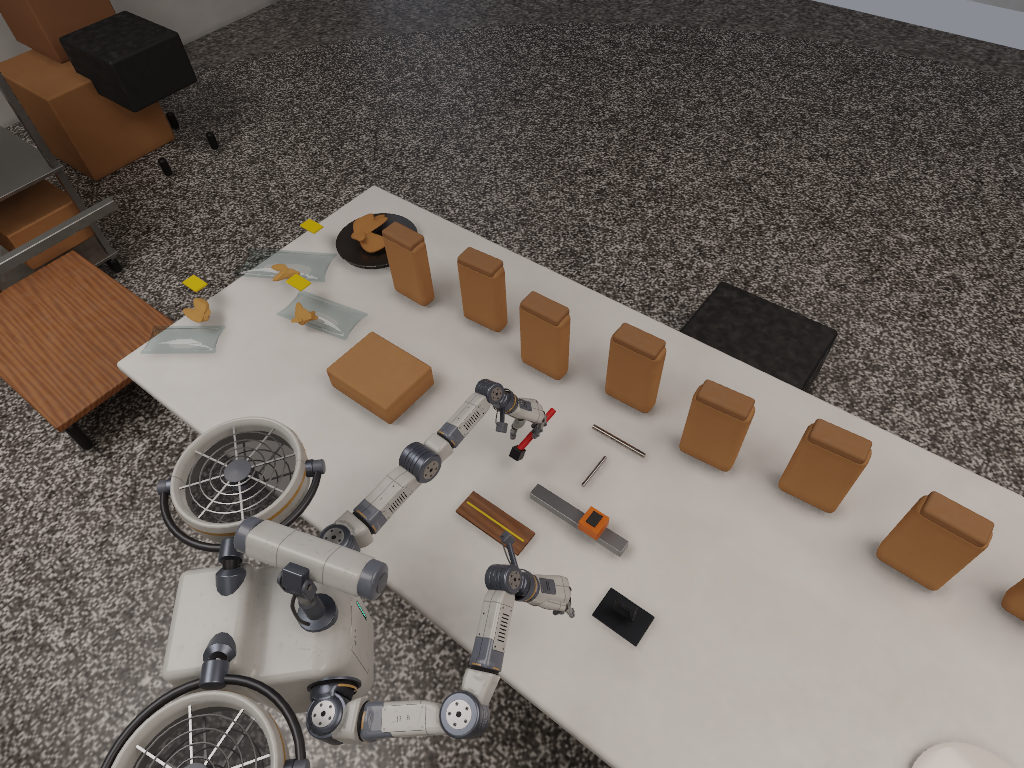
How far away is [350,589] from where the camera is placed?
123.9cm

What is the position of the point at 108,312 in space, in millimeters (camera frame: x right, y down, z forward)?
(-1880, -333, 3154)

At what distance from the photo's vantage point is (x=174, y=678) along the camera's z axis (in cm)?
126.6

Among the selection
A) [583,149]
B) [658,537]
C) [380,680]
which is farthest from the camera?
[583,149]

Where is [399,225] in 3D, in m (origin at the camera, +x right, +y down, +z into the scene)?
(-0.376, -0.530, 2.263)

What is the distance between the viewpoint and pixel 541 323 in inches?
79.48

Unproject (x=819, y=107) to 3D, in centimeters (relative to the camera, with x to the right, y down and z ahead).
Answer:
(205.6, -184.9, 452.7)

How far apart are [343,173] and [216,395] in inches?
96.68

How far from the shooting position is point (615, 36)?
5273 millimetres

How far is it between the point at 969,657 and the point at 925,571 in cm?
20.9

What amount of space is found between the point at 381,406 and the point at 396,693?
1022 millimetres

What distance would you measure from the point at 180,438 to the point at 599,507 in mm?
2049

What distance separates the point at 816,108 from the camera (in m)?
4.520

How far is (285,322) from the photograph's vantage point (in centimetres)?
239.6

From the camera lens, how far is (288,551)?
1.265 metres

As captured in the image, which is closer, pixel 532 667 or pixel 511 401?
pixel 532 667

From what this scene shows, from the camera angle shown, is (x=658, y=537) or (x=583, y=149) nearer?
(x=658, y=537)

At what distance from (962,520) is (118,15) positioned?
4.905m

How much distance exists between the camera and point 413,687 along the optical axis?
231.6 centimetres

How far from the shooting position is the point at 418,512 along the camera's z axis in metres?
1.906

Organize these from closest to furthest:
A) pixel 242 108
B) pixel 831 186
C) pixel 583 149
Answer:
pixel 831 186
pixel 583 149
pixel 242 108

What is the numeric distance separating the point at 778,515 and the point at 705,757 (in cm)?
66.3

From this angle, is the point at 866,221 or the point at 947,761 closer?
the point at 947,761
